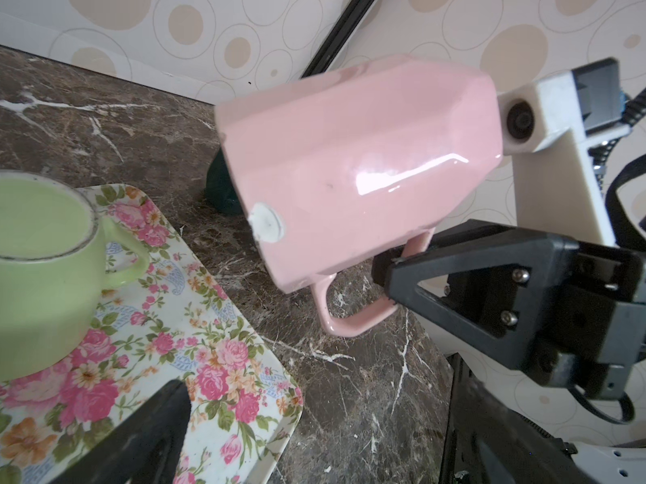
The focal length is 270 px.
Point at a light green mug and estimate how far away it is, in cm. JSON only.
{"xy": [23, 236], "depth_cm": 12.9}
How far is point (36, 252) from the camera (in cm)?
12.9
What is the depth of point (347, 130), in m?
0.099
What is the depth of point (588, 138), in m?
0.131
